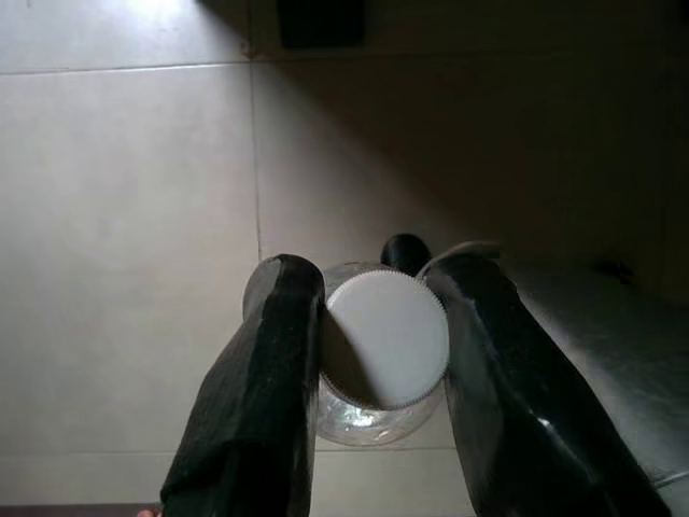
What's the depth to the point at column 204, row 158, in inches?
24.4 inches
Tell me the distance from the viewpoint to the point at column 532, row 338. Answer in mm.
68 millimetres
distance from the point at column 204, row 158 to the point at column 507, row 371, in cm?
62.2 centimetres
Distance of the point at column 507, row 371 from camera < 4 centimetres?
Nope
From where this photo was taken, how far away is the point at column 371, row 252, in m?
0.637 metres
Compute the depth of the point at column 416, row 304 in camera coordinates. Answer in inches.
3.5 inches
